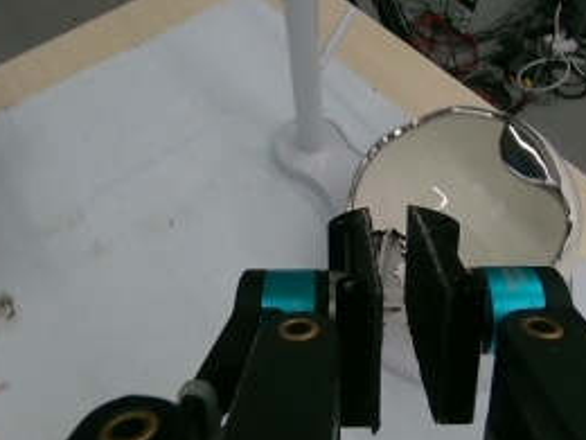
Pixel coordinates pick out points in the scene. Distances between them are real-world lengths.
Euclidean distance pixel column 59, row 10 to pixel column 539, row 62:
1469 millimetres.
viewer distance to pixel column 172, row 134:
432 millimetres.
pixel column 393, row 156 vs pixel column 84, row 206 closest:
Pixel column 393, row 156.
